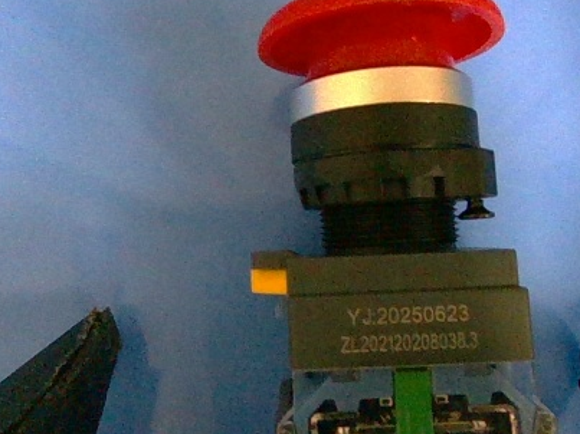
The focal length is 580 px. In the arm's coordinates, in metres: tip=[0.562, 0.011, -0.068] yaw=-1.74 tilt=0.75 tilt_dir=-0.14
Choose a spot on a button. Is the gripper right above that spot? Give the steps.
Button: pixel (395, 273)
Going straight down, the gripper lands at: (337, 317)
Offset right in the image ≈ 0.005 m
Offset up in the image ≈ 0.005 m
Image right, in the arm's axes = (cos(yaw), sin(yaw)) = (cos(-1.74), sin(-1.74)) = (-0.168, -0.986)
Image up, in the arm's axes = (-sin(yaw), cos(yaw)) = (0.986, -0.168)
Move = offset right · image right + offset up · image up = 0.005 · (-0.168, -0.986) + 0.005 · (0.986, -0.168) = (0.004, -0.006) m
Target = tip + move = (0.562, 0.011) + (0.004, -0.006) = (0.566, 0.005) m
Distance to move = √(0.004² + (-0.006)²) = 0.007 m
Lined up (within 0.02 m)? 0.007 < 0.02, so yes
